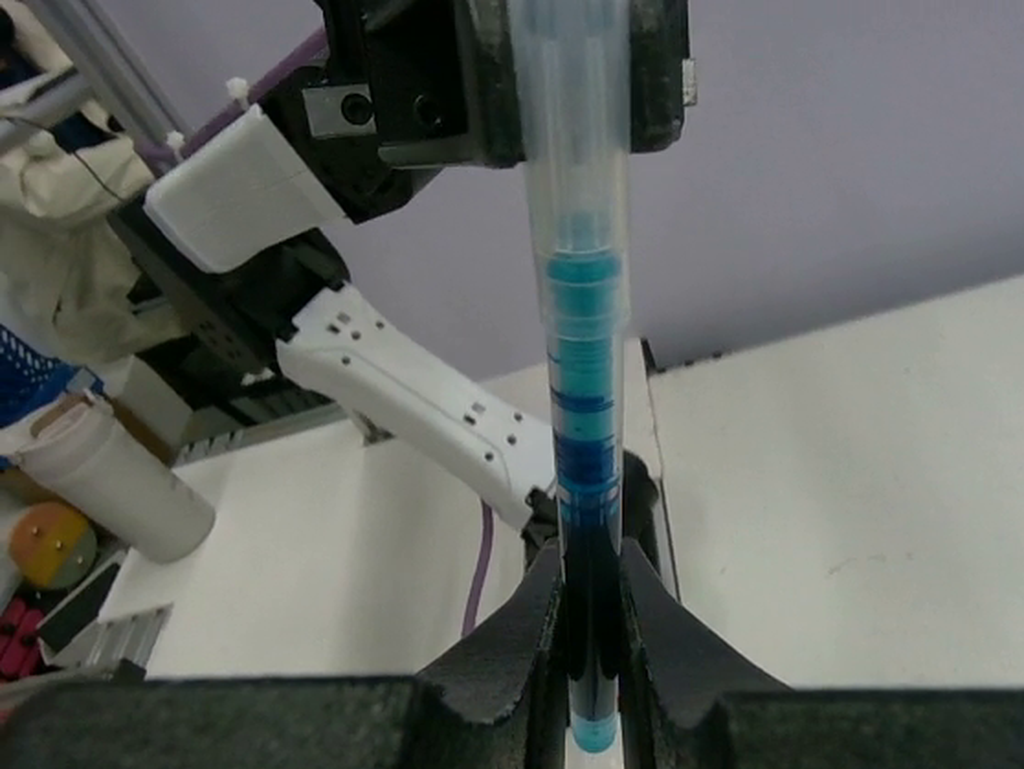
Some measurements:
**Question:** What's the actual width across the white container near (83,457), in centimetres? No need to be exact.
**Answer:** 8 cm

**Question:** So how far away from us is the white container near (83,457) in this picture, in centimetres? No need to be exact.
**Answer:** 65 cm

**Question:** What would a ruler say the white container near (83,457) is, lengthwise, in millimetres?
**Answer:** 180 mm

